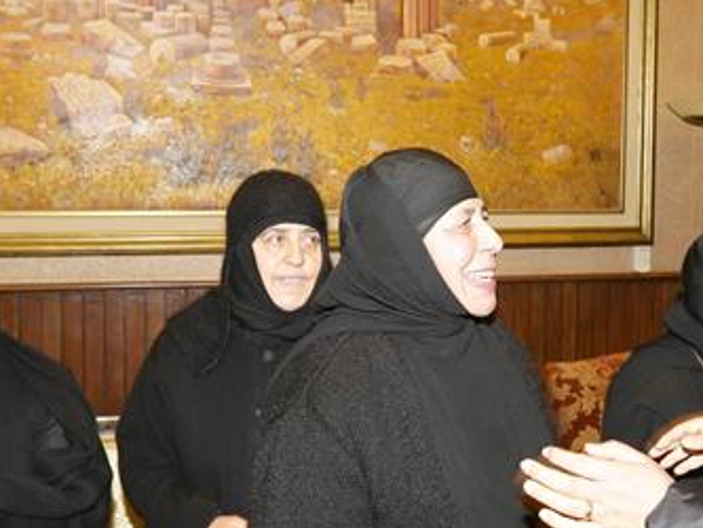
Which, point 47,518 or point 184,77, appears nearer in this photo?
point 47,518

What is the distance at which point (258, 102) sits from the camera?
462 cm

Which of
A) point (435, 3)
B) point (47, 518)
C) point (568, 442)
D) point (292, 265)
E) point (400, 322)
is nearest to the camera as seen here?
point (400, 322)

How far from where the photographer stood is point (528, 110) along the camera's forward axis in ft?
16.8

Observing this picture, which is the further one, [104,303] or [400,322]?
[104,303]

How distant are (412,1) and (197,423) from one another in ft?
9.97

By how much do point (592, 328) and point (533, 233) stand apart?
0.59 m

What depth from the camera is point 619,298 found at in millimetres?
5259

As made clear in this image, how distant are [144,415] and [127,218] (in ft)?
6.61

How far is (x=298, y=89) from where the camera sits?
15.4ft

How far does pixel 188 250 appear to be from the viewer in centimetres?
445

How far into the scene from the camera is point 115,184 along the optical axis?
14.4ft

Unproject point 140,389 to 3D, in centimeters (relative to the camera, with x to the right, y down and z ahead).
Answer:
(-54, 32, 254)

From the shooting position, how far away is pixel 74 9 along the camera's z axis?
4352 mm

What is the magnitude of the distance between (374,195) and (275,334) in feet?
3.09

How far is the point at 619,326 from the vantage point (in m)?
5.26

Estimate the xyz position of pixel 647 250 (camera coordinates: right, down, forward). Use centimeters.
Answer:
(152, -6, 538)

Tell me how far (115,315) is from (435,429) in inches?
120

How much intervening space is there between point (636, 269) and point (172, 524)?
369cm

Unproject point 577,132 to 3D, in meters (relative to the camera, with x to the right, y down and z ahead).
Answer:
(1.11, -0.64, 5.22)

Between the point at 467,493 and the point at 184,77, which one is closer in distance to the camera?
the point at 467,493

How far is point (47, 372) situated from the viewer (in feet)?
7.73

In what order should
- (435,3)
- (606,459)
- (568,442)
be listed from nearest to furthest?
1. (606,459)
2. (568,442)
3. (435,3)
